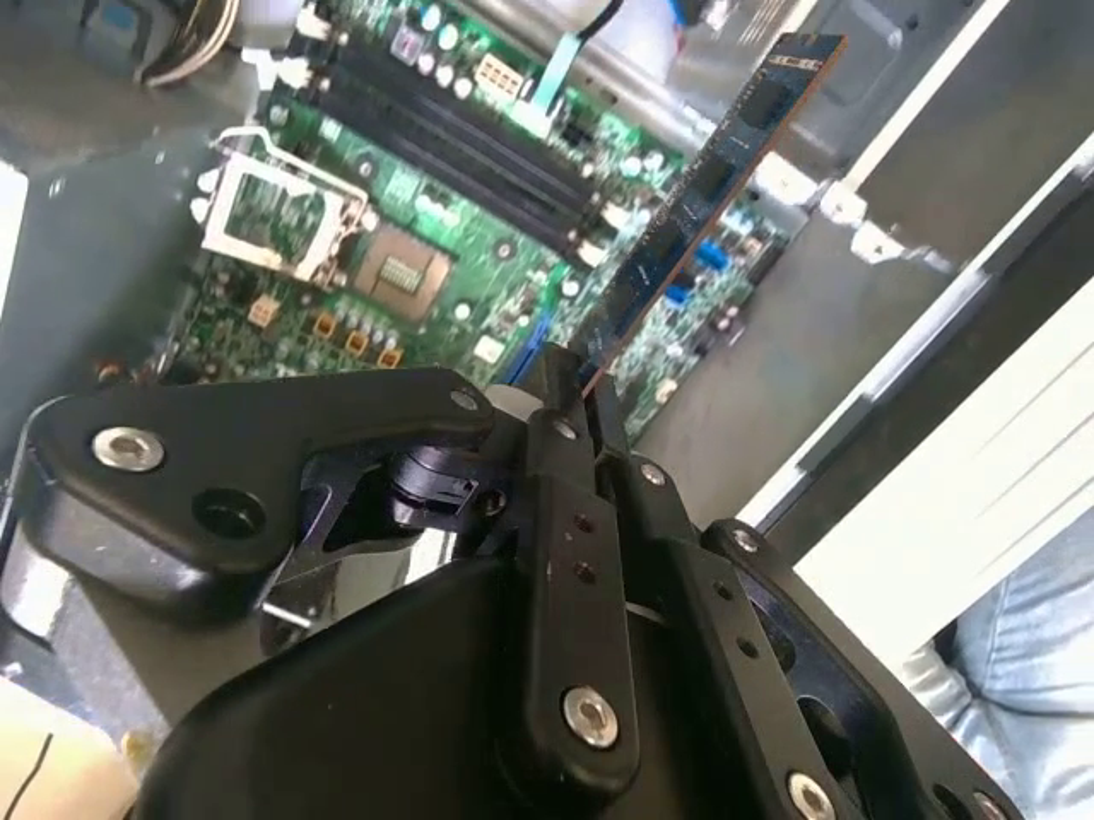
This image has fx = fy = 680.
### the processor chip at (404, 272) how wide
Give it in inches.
Roughly 1.6 in

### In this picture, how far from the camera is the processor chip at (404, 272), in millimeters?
Roughly 342 mm

